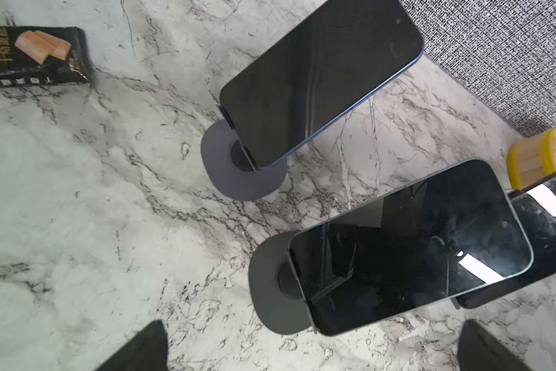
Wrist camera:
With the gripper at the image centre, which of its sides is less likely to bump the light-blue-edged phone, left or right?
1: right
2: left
2
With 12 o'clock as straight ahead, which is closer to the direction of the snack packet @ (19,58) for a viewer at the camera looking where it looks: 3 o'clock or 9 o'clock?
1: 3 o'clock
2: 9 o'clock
2
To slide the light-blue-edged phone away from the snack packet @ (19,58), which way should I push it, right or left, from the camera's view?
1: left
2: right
2
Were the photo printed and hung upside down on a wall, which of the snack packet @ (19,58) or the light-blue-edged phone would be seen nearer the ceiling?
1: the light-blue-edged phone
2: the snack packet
1
